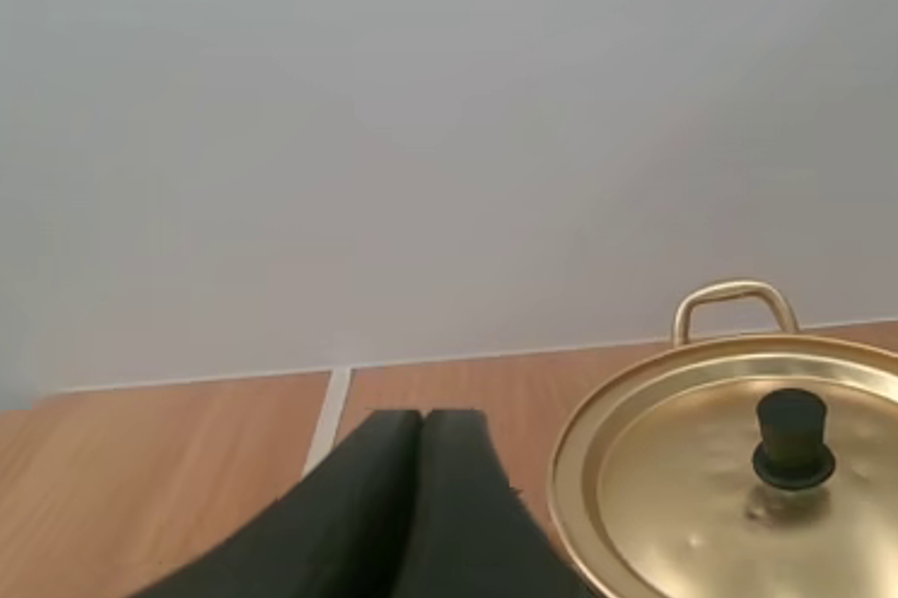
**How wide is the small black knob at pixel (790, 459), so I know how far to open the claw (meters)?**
It measures about 0.020m.

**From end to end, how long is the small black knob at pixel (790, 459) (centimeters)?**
About 3.3cm.

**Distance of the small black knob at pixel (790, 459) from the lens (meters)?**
It's about 0.311m away.

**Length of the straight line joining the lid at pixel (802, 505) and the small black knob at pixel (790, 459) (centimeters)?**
My estimate is 1.5cm.

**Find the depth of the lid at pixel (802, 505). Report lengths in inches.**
12.0in or so.

